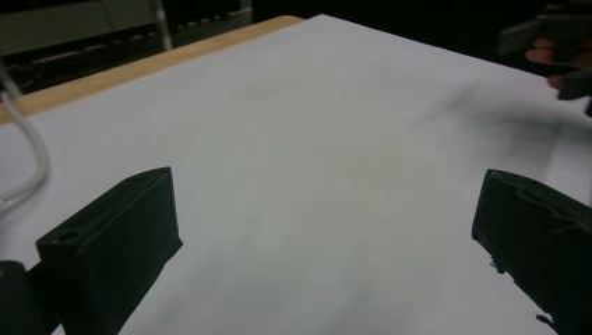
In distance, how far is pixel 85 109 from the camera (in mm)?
342

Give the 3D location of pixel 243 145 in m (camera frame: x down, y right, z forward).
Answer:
(-0.021, -0.052, 0.308)

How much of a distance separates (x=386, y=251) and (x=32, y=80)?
1.78 meters

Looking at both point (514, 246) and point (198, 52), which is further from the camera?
point (198, 52)

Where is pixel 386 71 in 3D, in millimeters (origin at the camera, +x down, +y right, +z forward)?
(-143, 138, 455)

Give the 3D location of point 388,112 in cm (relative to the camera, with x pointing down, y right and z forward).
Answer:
(-6.7, 11.6, 37.1)

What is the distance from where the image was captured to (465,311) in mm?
194

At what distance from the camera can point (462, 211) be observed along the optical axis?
25.7cm

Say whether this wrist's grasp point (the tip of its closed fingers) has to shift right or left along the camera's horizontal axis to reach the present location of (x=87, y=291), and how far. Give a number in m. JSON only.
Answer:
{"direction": "left", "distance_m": 0.051}

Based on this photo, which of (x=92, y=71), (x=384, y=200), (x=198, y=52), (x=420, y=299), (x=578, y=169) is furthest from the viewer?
(x=92, y=71)

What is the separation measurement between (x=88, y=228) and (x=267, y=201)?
19.6 centimetres

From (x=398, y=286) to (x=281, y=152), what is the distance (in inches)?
6.34

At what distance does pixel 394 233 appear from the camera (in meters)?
0.24

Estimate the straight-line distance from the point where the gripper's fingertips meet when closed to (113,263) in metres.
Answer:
0.07

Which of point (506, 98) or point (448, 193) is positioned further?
point (506, 98)

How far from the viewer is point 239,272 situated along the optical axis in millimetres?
206

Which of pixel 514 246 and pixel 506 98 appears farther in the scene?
pixel 506 98

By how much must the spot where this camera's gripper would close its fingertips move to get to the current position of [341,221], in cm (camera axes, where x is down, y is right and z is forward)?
(3.7, 2.7, 13.1)

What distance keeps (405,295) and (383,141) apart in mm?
170

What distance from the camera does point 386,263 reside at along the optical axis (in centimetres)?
21.8

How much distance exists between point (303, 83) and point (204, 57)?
0.530 feet

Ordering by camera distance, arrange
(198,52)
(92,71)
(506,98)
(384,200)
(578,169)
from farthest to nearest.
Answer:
(92,71)
(198,52)
(506,98)
(578,169)
(384,200)

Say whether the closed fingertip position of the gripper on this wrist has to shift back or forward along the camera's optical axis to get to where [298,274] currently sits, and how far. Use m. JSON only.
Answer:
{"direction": "forward", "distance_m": 0.096}

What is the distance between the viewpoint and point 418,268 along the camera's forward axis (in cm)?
21.6

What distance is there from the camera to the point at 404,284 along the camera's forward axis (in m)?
0.21

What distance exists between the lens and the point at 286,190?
0.869 ft

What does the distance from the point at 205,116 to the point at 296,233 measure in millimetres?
186
